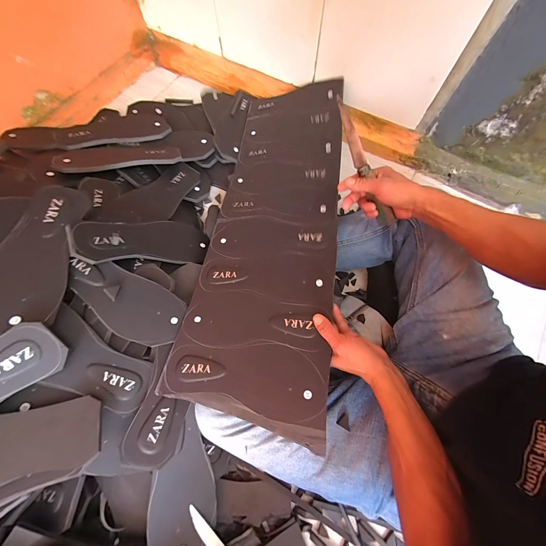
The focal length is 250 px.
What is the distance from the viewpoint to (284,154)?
59.4cm

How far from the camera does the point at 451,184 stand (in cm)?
67.1

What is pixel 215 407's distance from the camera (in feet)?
1.187

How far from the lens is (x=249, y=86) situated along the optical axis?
0.755 metres

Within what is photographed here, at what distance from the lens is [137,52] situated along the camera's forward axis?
80.8 cm

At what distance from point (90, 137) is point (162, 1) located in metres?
0.486

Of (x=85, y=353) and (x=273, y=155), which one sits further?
(x=273, y=155)

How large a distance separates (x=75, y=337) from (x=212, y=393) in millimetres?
223

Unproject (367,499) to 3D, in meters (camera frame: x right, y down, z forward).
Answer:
(0.135, 0.323, 0.358)

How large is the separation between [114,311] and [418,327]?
51.0 centimetres

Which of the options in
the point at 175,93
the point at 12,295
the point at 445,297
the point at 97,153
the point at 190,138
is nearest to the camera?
the point at 12,295

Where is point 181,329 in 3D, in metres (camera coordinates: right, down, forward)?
(-0.156, 0.097, 0.429)

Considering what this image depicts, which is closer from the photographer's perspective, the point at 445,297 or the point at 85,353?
the point at 85,353

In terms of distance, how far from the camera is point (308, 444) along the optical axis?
314mm

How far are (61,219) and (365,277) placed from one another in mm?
593

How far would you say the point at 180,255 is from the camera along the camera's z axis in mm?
511

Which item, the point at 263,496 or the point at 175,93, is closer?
the point at 263,496

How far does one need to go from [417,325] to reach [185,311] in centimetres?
41.0

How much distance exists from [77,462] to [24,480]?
0.193 ft

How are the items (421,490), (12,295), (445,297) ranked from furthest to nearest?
1. (445,297)
2. (12,295)
3. (421,490)

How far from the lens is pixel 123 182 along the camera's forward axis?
0.567m

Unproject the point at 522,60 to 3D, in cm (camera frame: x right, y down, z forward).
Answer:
(48.2, -41.2, 48.6)

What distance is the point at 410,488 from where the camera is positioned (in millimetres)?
285
